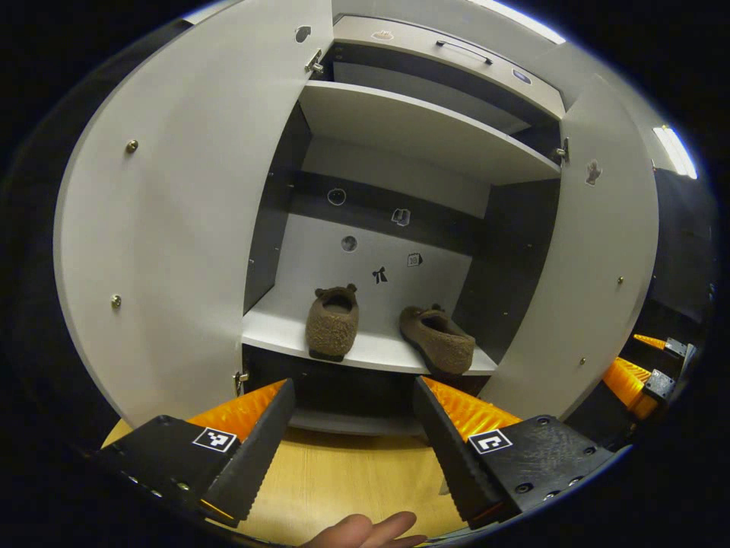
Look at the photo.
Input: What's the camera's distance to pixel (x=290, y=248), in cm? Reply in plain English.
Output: The distance between the lens and pixel (x=290, y=248) is 58 cm.
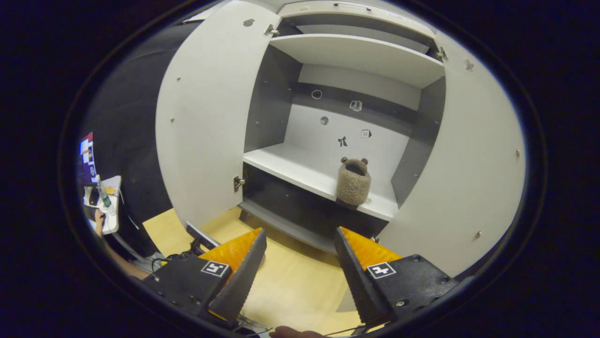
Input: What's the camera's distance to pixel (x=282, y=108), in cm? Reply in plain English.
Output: The distance between the lens and pixel (x=282, y=108) is 54 cm.
